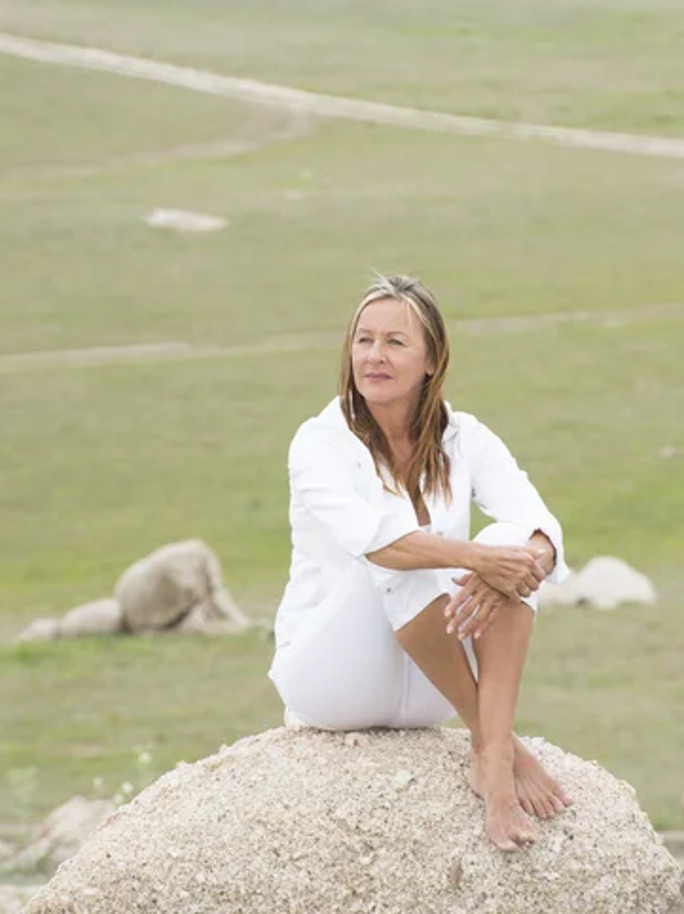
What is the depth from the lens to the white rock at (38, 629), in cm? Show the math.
Edges: (20, 632), (58, 630)
Real size across the view ≈ 20.4 cm
Apparent size = √((58 - 20)² + (632 - 630)²) = 38 px
Focal length ≈ 4060 px
Distance = focal length · real size / apparent size = 4060 · 20.4 / 38 = 2179.6 cm
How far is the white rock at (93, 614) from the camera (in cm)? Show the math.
Edges: (59, 621), (121, 617)
Real size across the view ≈ 33.4 cm
Apparent size = √((121 - 59)² + (621 - 617)²) = 62 px
Distance = focal length · real size / apparent size = 4060 · 33.4 / 62 = 2187.2 cm
